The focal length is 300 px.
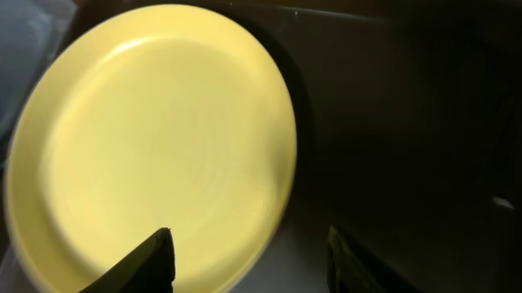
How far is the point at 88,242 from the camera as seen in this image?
7.13 inches

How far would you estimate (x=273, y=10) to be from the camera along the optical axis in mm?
192

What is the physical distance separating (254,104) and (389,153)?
77 mm

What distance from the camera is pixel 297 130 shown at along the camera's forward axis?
0.567 feet

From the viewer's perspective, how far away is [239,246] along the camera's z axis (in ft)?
0.529

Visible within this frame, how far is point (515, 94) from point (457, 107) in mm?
26

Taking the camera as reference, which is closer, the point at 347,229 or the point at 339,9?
the point at 347,229

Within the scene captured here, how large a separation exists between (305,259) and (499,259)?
0.086m

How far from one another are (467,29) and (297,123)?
0.102 m

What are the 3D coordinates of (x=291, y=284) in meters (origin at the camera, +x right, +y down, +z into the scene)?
(0.016, 0.071, 0.156)

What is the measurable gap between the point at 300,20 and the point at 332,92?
0.052m

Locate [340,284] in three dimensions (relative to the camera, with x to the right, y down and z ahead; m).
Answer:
(0.021, 0.038, 0.083)

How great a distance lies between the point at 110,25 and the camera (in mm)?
200

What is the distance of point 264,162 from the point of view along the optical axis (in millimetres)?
164

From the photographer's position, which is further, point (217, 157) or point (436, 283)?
point (217, 157)

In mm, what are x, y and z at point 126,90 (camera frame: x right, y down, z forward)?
(-91, -38, 198)

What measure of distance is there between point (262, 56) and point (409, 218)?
0.115 metres

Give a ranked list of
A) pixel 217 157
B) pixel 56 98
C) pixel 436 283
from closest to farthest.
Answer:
pixel 436 283 < pixel 217 157 < pixel 56 98

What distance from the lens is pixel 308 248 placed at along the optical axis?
0.158 metres

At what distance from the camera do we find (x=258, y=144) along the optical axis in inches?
6.60

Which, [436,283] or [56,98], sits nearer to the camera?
[436,283]

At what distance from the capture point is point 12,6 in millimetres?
239

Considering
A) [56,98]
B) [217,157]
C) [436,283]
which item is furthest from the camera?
[56,98]
